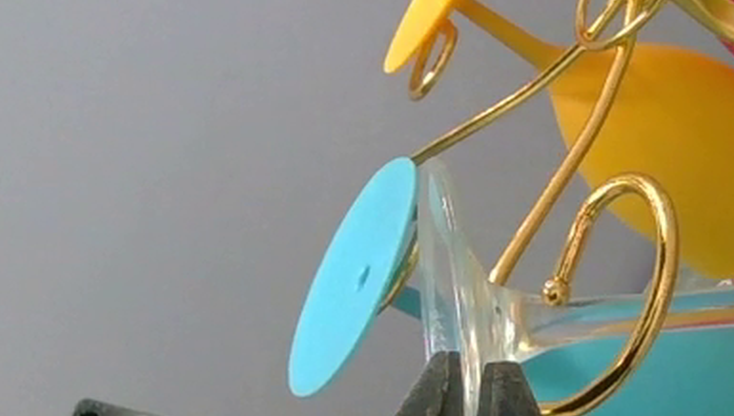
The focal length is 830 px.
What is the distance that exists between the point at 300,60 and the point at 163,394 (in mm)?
285

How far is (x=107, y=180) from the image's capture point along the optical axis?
652mm

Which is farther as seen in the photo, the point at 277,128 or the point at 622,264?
the point at 622,264

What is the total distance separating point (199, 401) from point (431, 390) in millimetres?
605

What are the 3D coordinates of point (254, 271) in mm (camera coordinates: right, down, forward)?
(-86, 52, 680)

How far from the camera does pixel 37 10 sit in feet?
2.047

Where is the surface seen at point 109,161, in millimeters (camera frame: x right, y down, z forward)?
(-183, -32, 649)

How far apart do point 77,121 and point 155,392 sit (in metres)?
0.216

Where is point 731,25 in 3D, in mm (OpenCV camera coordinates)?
(100, -51, 219)

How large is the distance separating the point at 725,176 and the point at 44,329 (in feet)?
1.742

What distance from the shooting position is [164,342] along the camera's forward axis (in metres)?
0.680

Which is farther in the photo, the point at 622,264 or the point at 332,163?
the point at 622,264

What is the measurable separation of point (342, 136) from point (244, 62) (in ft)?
0.293

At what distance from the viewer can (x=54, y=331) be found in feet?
2.192

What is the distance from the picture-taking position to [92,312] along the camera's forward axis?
0.669m

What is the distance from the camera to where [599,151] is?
1.051 ft

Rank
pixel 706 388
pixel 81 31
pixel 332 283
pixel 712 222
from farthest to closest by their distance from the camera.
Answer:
pixel 81 31
pixel 712 222
pixel 332 283
pixel 706 388

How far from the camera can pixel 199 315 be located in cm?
68.0

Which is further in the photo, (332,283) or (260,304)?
(260,304)

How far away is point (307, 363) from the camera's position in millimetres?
250

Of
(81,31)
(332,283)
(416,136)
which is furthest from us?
(416,136)

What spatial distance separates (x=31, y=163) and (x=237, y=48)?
16.7 centimetres

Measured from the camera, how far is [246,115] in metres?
0.656
